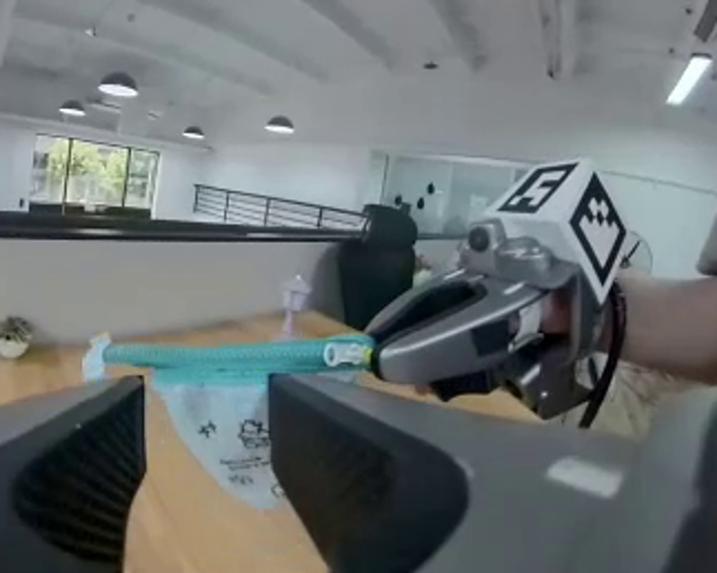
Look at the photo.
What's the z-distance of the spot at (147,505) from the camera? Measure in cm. 33.7 cm
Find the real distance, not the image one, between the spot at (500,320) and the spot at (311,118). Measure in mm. 6753 mm
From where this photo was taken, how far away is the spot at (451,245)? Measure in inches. 117.4 in
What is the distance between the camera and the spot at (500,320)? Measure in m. 0.205 m
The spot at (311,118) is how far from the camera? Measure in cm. 606.0 cm
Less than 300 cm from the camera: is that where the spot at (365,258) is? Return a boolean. true
